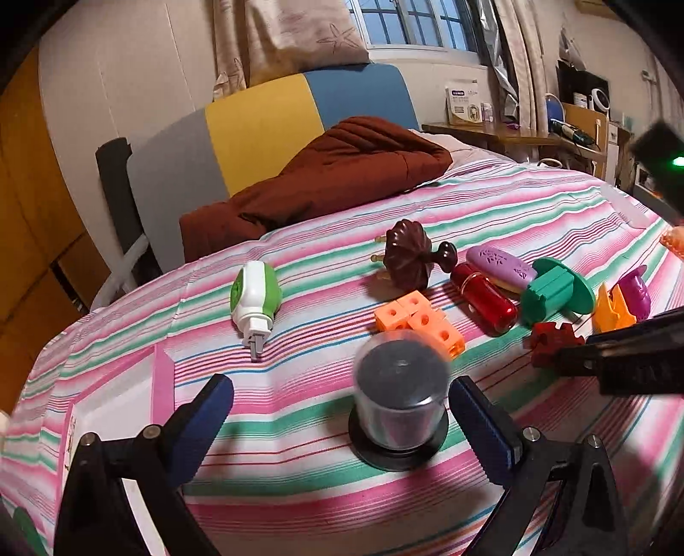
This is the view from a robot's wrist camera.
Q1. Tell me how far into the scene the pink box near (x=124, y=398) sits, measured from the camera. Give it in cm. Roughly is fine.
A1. 19 centimeters

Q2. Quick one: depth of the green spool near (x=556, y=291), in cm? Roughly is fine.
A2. 15 centimeters

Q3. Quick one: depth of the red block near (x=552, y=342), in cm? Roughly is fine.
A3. 13 centimeters

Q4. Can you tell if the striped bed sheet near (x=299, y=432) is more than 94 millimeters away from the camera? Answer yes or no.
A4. yes

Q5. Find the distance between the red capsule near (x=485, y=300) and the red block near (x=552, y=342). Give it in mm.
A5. 63 millimeters

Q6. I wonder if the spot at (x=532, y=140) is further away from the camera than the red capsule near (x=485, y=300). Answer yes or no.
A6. yes

